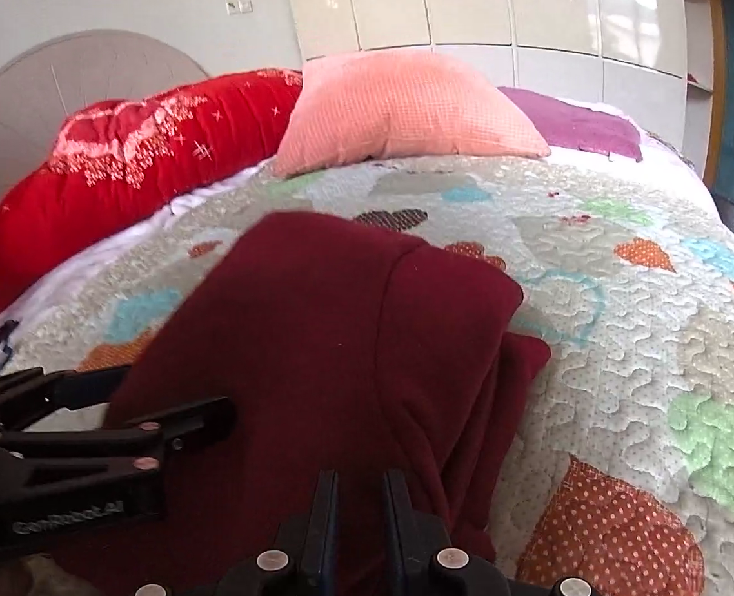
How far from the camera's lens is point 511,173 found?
49.2 centimetres

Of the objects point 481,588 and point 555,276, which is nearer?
point 481,588

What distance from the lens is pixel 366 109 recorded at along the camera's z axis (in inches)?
20.81

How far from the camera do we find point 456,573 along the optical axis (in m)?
0.062

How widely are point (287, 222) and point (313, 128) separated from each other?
1.089ft

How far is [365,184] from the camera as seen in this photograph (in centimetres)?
50.1

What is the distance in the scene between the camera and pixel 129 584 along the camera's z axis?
10.3cm

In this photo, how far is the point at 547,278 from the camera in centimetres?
29.1

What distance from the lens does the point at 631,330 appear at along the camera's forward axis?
0.230 meters

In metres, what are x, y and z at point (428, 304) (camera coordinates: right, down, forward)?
(0.028, 0.003, 0.184)

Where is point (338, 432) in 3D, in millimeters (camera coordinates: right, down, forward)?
(-10, 48, 138)

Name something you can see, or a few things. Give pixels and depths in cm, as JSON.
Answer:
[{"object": "pink pillow", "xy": [408, 113], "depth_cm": 52.9}, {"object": "red bolster", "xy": [144, 164], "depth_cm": 55.9}]

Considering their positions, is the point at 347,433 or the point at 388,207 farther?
the point at 388,207

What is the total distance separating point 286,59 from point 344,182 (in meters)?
2.070

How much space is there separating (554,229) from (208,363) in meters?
0.328

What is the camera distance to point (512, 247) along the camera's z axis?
1.103 ft

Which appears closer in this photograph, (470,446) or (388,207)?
(470,446)

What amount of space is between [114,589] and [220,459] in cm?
7.5
